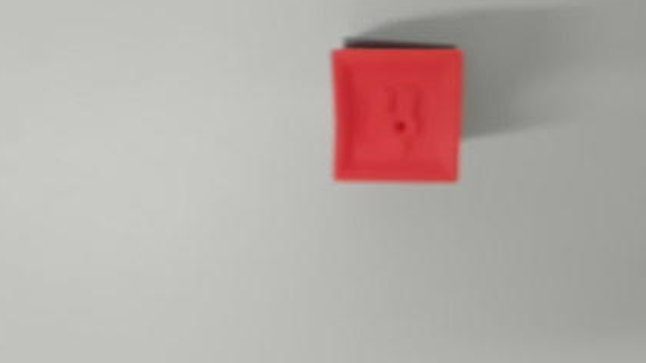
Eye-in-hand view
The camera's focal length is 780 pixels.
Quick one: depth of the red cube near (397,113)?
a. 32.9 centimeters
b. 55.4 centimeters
a.
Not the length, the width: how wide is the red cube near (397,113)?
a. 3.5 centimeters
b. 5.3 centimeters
b.
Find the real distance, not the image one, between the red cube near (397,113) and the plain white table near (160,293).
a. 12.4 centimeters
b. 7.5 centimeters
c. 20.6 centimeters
c.
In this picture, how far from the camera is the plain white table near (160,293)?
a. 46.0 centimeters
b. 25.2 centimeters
a.
